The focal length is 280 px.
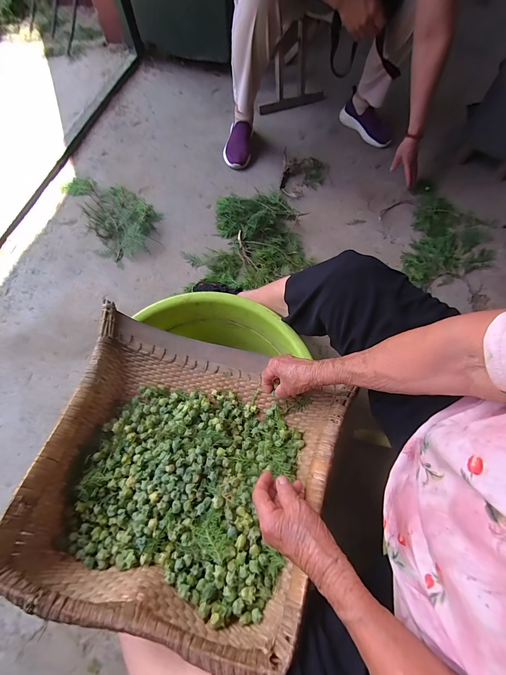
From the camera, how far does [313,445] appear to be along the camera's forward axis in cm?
46.4

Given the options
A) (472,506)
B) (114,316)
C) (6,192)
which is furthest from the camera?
(6,192)

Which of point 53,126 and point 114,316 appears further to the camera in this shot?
point 53,126

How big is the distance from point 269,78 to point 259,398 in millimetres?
1378

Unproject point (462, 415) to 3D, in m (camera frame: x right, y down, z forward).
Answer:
(0.240, 0.089, 0.324)

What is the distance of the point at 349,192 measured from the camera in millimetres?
1037

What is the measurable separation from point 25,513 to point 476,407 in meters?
0.565

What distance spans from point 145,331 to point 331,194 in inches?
33.21

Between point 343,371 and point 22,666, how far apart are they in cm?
80.5

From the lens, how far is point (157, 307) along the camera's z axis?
2.010ft

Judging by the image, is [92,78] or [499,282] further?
[92,78]

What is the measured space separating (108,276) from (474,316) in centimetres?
88.5

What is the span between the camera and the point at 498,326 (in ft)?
0.846

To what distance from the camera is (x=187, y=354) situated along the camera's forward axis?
1.936ft

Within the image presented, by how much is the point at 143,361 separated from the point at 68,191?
79.2cm

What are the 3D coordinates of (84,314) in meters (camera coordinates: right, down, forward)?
(-0.480, -0.066, 0.803)

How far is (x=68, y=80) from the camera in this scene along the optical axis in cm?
119.7

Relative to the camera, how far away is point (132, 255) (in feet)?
2.857

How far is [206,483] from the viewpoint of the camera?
0.435 meters

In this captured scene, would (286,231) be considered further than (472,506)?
Yes

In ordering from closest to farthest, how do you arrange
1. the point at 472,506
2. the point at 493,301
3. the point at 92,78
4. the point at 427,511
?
the point at 472,506 < the point at 427,511 < the point at 493,301 < the point at 92,78

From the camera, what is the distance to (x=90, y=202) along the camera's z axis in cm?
92.7

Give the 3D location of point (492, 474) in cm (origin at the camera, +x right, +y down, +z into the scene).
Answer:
(19.1, 10.9, 22.5)
